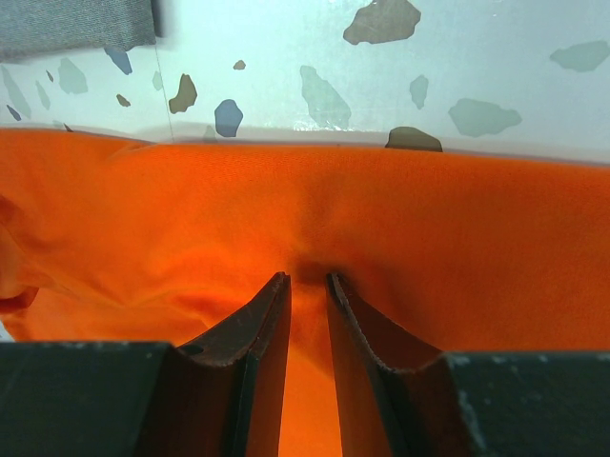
### How far is the surface at x=174, y=269 from me, looking through this camera in metres? Roughly is fine.
0.18m.

### How far is the surface at x=339, y=253 from me, looking through this camera in metres? Roughly is fine.
0.13m.

### How far is the surface at x=338, y=16 from me, looking through this camera in metres? Roughly is fine.
0.10m.

### How far is the surface at x=339, y=261 from me, looking through this camera in metres? Roughly is fine.
0.14m.

